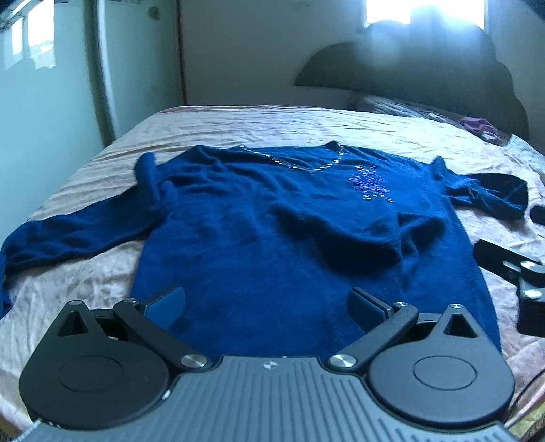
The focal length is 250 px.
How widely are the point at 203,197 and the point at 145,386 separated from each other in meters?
0.295

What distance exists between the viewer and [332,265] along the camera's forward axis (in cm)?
21.8

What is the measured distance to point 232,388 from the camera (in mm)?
51

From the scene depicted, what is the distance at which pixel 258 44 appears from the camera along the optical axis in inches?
49.53

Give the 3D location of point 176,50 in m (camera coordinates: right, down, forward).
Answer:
(-0.593, -1.128, 1.248)

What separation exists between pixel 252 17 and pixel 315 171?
1.428 meters

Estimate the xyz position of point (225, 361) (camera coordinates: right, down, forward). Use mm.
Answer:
(-12, 35, 60)

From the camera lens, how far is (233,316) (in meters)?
0.181

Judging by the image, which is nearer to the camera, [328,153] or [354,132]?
[328,153]

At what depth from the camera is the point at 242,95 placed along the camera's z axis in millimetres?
1481

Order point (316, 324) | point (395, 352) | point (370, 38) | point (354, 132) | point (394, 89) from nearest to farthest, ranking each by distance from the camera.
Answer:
point (395, 352), point (316, 324), point (354, 132), point (370, 38), point (394, 89)

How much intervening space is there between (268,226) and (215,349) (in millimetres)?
142

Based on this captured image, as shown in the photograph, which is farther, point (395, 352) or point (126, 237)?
point (126, 237)

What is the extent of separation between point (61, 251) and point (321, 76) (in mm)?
1592

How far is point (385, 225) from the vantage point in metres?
0.224

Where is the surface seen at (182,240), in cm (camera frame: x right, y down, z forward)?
(-8.9, 1.3, 25.1)

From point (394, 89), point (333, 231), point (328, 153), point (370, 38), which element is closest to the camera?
point (333, 231)

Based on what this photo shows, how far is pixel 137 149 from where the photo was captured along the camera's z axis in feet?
1.533

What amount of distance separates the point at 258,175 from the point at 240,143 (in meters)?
0.135

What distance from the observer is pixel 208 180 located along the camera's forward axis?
1.168 feet

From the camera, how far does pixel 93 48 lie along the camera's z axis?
1.986 feet

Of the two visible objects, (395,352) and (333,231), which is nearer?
(395,352)

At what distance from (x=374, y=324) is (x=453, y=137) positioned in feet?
2.789
